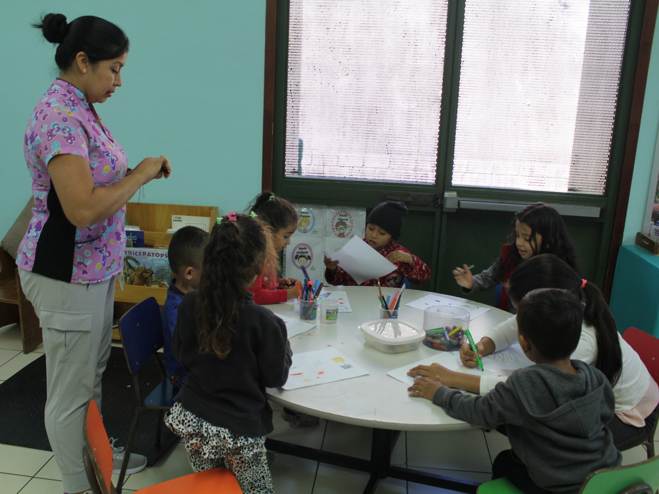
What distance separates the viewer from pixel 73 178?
1.39m

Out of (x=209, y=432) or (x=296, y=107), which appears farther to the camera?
(x=296, y=107)

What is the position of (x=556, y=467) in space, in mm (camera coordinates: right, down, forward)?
(592, 577, 1257)

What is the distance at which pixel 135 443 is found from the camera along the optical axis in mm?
2208

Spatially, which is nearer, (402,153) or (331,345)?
(331,345)

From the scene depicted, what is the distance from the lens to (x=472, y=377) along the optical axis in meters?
1.42

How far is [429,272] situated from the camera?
2635mm

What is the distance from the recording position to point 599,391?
1.25 metres

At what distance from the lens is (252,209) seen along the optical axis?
2.14 m

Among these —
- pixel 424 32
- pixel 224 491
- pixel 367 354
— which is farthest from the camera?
pixel 424 32

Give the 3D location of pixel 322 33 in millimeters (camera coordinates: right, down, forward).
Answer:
(-46, -1418, 3170)

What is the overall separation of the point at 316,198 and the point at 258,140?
0.57 meters

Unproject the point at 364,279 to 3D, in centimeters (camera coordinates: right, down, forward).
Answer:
(18, 17, 246)

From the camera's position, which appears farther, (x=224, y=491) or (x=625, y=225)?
(x=625, y=225)

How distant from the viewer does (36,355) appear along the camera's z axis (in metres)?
3.04

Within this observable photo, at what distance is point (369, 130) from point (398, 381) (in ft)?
7.10

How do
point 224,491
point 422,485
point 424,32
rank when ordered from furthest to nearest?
point 424,32
point 422,485
point 224,491

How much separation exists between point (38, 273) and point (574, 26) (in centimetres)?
321

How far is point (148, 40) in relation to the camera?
323 cm

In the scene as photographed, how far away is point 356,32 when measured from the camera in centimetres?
314

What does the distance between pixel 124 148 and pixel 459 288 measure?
2571mm

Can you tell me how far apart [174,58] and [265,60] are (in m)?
0.64

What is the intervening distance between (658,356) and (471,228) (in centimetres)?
162
